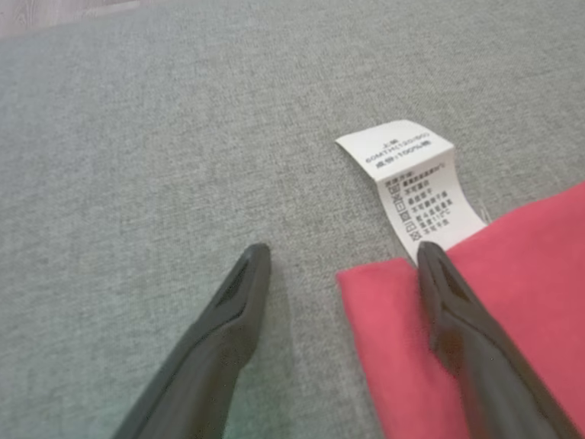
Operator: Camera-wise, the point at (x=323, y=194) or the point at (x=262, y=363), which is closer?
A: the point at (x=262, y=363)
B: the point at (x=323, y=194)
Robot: A
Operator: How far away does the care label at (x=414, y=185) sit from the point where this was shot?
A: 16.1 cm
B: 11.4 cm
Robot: B
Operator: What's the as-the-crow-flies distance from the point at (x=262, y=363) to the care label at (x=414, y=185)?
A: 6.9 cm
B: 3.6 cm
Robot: A
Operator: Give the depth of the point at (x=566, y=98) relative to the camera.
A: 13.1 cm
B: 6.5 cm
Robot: A
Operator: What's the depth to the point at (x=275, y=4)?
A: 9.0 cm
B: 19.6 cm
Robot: B
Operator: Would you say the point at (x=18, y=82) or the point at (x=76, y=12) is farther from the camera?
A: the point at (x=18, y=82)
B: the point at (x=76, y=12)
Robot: B
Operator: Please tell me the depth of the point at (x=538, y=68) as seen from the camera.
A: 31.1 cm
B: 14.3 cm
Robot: B
